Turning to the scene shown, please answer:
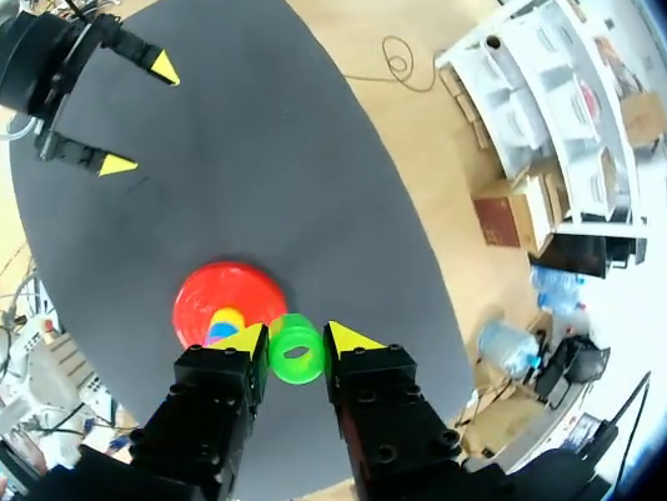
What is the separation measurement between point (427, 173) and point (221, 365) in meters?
1.382

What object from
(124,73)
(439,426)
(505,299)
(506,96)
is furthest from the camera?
(505,299)

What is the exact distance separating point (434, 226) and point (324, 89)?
1.114m

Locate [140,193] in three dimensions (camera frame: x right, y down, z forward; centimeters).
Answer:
(-28.7, -8.2, 31.1)

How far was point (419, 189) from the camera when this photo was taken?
50.19 inches

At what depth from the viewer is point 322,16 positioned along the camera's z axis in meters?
1.019

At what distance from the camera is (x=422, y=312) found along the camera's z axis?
45.4 cm

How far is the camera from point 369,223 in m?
0.406

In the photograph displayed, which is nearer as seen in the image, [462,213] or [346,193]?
[346,193]

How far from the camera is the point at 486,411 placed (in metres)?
1.281

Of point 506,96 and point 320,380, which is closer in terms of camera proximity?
point 320,380

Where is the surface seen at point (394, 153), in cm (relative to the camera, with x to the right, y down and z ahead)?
(30.6, -47.2, 121.6)

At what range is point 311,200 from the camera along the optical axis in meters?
0.380

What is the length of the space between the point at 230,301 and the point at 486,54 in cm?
163.1

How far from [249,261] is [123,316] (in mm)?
246

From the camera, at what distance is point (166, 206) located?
326 mm

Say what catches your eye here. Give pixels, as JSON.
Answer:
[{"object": "green cylinder", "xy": [296, 349]}]

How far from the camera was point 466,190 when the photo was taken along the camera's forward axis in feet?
4.421
